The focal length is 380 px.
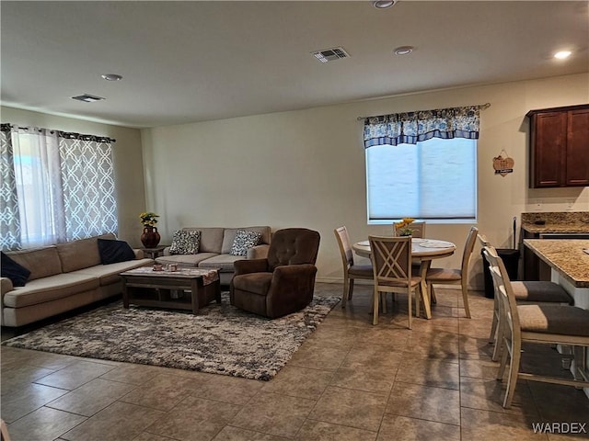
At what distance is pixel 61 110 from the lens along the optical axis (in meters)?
5.14

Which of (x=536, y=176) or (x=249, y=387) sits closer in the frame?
(x=249, y=387)

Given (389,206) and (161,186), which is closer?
(389,206)

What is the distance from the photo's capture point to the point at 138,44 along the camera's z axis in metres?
2.99

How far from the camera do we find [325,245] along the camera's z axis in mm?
5719

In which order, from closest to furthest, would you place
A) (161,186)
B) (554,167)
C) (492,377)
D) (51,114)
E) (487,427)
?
(487,427) → (492,377) → (554,167) → (51,114) → (161,186)

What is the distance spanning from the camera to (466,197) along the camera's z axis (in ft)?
16.4

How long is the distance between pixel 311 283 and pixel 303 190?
1.82 m

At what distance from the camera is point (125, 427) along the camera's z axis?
90.4 inches

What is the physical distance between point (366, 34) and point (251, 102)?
7.90ft

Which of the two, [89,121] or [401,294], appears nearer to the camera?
[401,294]

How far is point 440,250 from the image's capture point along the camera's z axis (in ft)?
12.5

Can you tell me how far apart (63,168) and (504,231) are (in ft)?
19.6

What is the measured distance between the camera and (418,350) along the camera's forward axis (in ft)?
10.5

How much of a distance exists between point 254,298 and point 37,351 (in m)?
2.06

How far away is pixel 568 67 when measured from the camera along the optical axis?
13.4 feet

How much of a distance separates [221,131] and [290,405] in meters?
4.76

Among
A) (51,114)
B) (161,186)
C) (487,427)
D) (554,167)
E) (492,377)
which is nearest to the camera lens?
(487,427)

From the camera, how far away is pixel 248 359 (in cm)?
312

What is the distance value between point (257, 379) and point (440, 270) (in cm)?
238

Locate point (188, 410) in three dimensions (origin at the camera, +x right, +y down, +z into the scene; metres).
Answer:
(-0.68, 1.22, 2.46)

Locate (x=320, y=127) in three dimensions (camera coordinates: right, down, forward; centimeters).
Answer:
(38, -136, 559)

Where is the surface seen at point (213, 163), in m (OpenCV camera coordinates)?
(-1.35, -0.96, 6.37)
